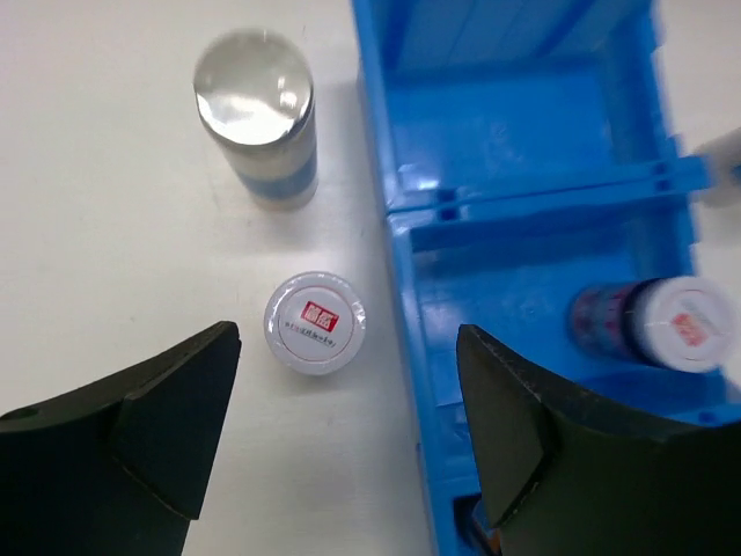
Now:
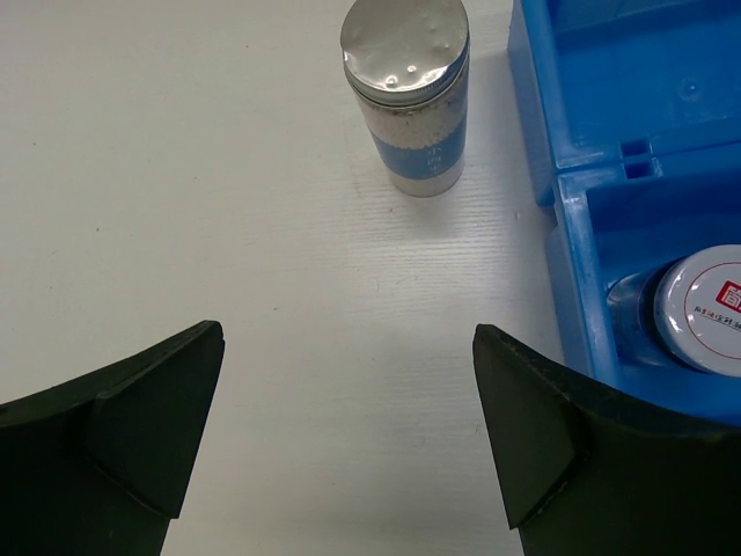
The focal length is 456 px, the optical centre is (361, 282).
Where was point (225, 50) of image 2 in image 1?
[67, 42]
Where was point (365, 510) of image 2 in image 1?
[227, 505]
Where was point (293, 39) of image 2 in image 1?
[147, 42]
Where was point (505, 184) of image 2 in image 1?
[353, 204]
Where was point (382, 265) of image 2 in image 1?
[241, 276]
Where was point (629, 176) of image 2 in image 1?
[442, 218]
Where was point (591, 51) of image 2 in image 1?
[425, 92]
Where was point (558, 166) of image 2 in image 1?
[387, 204]
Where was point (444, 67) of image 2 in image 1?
[290, 122]
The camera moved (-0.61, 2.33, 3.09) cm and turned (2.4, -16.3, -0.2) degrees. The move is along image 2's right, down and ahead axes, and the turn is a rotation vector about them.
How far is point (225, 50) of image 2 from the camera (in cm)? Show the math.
Match in image 1: (67, 42)
Lens distortion: small
With the camera's turn undone = (67, 42) rotated by (-2.4, 16.3, 0.2) degrees = (230, 93)
Parallax in y = 93 - 50 = 43 px
Pixels from centre = 93 - 282 = -189 px
Depth = (focal length · move down - pixels from centre · move ahead) / parallax = (456 · 2.33 - (-189) · 3.09) / 43 = (1062.48 - (-584.01)) / 43 = 1646.49 / 43 = 38.3 cm
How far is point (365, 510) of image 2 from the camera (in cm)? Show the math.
Match in image 1: (227, 505)
Lens distortion: small
With the camera's turn undone = (227, 505) rotated by (-2.4, 16.3, 0.2) degrees = (358, 519)
Parallax in y = 519 - 510 = 9 px, too small to triangulate
Estimated depth ≈ 32.3 cm
